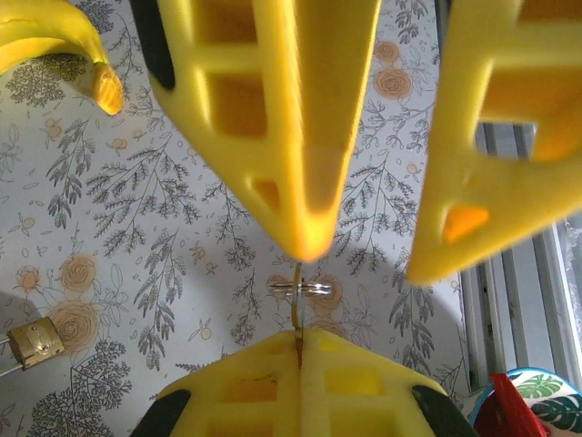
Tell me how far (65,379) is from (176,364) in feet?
0.265

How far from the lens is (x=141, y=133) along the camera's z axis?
328 millimetres

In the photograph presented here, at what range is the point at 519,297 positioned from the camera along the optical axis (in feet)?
0.948

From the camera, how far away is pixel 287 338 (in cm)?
8.6

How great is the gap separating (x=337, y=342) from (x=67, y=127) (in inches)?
13.71

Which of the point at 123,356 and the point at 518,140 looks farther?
the point at 518,140

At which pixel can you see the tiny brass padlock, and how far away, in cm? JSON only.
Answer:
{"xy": [36, 341], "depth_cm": 24.8}

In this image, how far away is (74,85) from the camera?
34.3cm

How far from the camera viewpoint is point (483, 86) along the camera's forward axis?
39mm

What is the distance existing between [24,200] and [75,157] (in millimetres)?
55

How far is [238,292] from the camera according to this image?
0.930 ft

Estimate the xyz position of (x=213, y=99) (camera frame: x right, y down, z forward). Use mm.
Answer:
(-13, -19, 56)

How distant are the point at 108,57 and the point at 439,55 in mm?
342

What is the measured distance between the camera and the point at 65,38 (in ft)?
1.024

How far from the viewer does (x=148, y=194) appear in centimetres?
30.8

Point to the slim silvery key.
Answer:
(297, 314)

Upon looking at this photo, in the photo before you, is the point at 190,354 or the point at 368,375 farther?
the point at 190,354

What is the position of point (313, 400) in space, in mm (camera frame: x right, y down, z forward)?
(3, 31, 60)

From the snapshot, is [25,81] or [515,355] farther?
[25,81]
